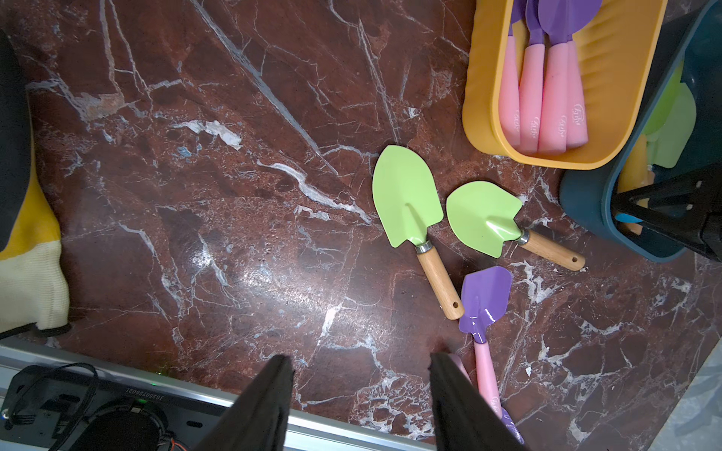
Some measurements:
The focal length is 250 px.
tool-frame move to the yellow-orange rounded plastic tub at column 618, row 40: Right by 261 mm, then up by 129 mm, then forward by 244 mm.
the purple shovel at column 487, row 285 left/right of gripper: Right.
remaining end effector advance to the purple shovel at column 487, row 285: 180 mm.
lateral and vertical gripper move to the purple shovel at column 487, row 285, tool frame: Right by 156 mm, then down by 113 mm.
